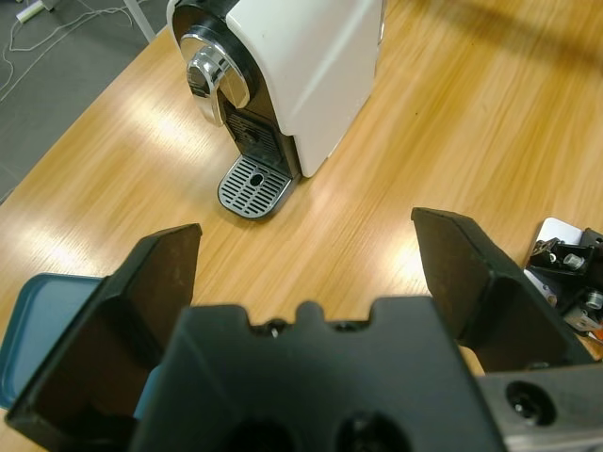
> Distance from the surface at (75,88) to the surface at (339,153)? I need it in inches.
80.7 inches
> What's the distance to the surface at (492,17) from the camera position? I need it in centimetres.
44.0 centimetres
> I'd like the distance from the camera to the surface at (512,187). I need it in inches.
13.7 inches
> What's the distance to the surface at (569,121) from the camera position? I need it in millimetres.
367 millimetres
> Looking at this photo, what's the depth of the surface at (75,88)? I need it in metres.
1.627 metres
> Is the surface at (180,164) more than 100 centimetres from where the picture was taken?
No
